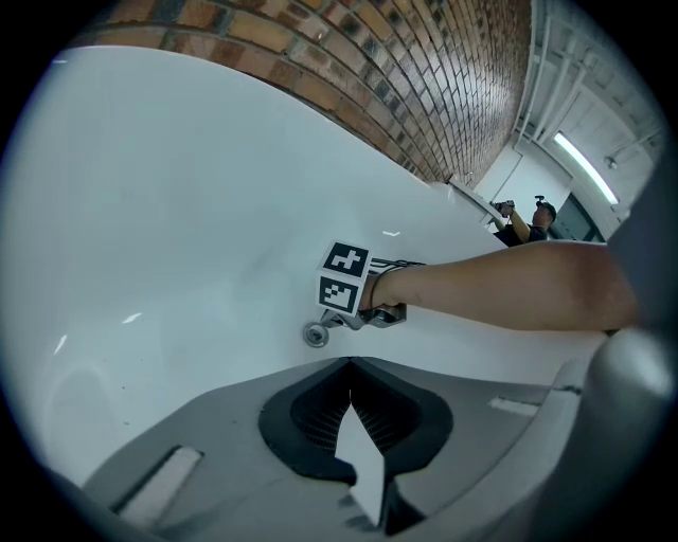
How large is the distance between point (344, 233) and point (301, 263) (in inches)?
5.48

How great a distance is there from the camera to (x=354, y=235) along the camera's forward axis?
43.3cm

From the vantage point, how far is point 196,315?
267mm

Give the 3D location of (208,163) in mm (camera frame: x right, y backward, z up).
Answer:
(-200, -173, 160)

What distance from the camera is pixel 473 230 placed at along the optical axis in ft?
1.058

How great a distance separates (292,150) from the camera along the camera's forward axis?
24.7 centimetres

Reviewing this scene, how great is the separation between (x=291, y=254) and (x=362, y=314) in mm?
229

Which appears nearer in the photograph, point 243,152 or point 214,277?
point 243,152

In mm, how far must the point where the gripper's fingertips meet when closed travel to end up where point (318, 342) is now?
317

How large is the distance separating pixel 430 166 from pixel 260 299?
1.039 m

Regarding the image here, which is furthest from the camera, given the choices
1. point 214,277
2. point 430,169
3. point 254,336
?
point 430,169

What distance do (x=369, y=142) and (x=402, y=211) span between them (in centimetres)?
25.4

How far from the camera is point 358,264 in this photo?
20.2cm

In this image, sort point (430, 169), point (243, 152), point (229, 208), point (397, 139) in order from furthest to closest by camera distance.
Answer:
1. point (430, 169)
2. point (397, 139)
3. point (229, 208)
4. point (243, 152)

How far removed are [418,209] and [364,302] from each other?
299 millimetres

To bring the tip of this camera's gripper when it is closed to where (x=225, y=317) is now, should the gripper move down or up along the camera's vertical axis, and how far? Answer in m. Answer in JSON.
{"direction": "down", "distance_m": 0.054}

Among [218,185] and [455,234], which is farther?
[455,234]

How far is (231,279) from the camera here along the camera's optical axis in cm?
30.7

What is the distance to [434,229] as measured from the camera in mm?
377

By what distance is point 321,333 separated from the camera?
1.294ft

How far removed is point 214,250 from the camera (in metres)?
0.260

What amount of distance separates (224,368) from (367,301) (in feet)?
1.221

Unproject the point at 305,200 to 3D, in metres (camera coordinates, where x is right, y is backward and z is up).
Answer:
(-0.077, -0.329, 0.150)

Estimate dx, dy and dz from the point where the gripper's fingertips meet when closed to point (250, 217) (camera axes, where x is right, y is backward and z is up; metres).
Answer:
(-0.182, -0.166, 0.153)

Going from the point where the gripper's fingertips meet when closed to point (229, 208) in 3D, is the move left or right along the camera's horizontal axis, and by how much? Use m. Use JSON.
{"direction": "left", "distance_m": 0.205}

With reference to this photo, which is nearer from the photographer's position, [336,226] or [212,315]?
[212,315]

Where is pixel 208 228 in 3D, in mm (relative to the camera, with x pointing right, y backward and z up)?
(-234, -230, 73)
